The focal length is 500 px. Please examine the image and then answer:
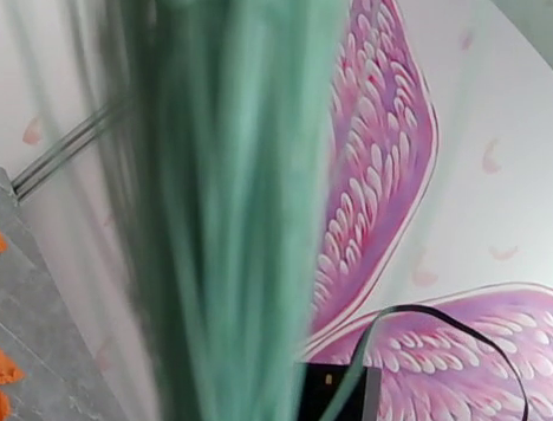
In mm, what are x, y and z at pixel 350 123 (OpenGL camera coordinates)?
(125, 145, -823)

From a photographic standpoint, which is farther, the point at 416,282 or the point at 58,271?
the point at 58,271

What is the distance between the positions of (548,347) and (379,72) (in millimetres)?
546

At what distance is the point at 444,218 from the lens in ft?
2.503

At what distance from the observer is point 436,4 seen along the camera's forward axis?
2.803 ft

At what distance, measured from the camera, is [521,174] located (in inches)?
29.84

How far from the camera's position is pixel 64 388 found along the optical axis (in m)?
0.568

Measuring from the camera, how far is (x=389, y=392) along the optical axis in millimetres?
712

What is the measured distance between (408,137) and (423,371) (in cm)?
37.7

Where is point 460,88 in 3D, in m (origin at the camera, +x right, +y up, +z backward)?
(0.325, 0.213, -0.810)

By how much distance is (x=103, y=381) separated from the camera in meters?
0.675

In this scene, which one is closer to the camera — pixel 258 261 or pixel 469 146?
pixel 258 261

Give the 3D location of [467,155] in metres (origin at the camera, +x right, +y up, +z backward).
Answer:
(0.319, 0.091, -0.781)

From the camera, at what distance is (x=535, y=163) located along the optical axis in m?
0.757

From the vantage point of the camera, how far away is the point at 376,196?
2.587 feet

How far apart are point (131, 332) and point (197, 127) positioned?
78.5 cm

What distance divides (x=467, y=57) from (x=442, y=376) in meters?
0.548

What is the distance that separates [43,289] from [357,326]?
1.583 feet

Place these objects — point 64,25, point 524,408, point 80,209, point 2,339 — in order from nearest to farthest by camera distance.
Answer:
point 2,339
point 64,25
point 524,408
point 80,209

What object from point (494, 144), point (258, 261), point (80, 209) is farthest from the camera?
point (80, 209)

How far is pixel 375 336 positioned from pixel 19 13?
27.10 inches

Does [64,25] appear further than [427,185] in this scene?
No

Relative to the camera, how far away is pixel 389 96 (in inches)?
32.47
